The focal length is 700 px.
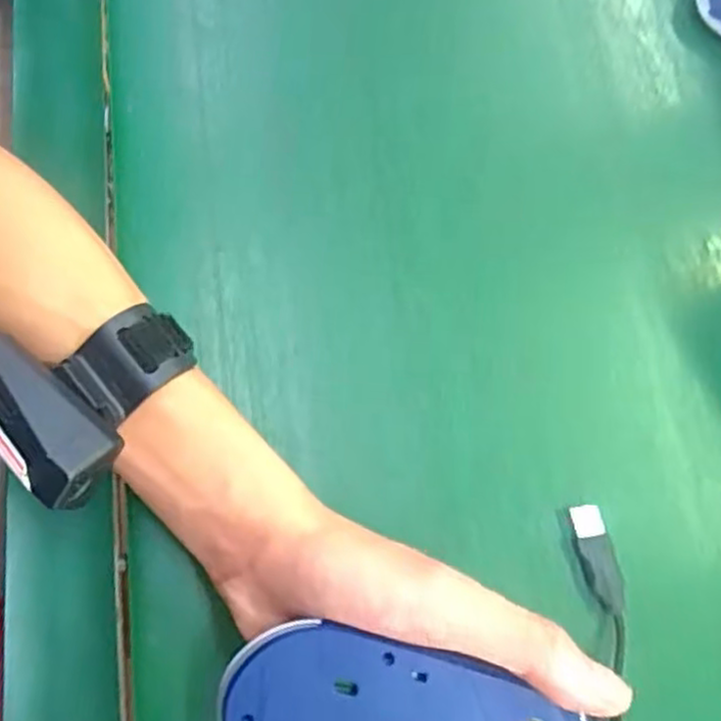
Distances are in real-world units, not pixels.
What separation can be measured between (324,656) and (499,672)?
0.056m

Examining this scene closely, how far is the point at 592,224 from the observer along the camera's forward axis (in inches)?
16.98

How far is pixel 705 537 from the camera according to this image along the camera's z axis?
1.360 feet

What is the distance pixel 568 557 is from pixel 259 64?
1.021ft

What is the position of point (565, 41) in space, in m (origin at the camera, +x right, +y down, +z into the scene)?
(0.122, -0.202, 0.456)

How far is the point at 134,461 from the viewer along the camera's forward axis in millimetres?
281

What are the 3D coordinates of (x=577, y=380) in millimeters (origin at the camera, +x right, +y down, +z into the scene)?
(108, 6, 419)

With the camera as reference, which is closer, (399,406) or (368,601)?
(368,601)

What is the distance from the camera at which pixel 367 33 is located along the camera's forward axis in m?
0.427

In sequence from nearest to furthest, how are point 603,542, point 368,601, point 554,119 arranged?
point 368,601 < point 603,542 < point 554,119

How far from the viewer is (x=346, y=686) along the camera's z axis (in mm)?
262

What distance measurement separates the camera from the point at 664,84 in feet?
1.570

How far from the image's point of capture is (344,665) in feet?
0.860

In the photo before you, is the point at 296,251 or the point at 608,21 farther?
the point at 608,21

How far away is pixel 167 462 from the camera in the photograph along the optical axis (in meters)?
0.278

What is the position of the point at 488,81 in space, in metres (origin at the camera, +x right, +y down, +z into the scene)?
(0.073, -0.171, 0.435)

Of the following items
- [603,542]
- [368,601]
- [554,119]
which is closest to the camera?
[368,601]

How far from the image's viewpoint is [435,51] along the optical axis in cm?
43.4

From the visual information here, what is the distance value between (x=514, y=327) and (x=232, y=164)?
18.3 cm

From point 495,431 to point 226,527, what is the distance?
6.80 inches

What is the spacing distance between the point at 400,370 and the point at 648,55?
26.8cm

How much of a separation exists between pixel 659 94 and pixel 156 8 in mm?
317
